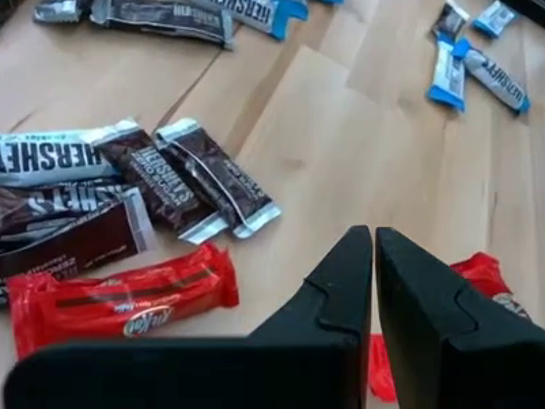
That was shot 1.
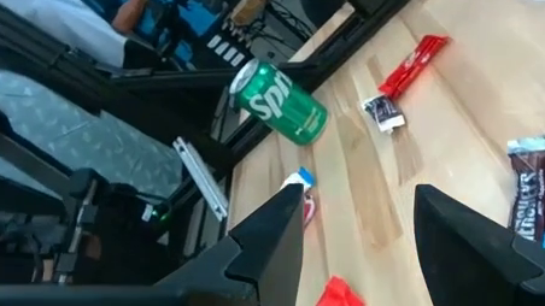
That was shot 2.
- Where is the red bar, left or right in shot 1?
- left
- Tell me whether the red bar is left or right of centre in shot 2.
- right
